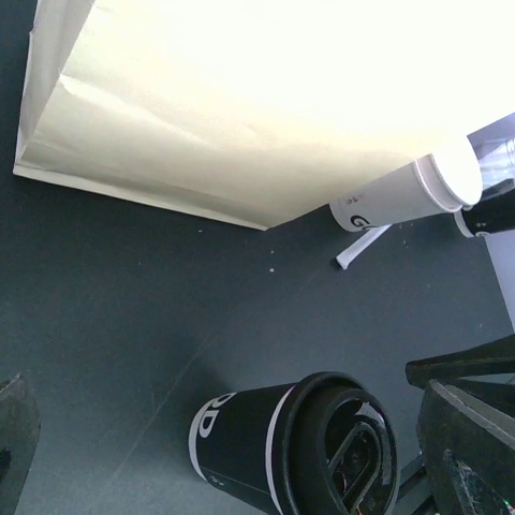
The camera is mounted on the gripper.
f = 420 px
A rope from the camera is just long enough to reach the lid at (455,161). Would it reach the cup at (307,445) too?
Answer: yes
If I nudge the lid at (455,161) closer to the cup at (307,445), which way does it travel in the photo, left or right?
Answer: left
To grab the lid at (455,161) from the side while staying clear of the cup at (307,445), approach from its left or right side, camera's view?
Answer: right
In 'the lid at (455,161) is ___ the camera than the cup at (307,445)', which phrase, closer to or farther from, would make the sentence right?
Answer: farther from
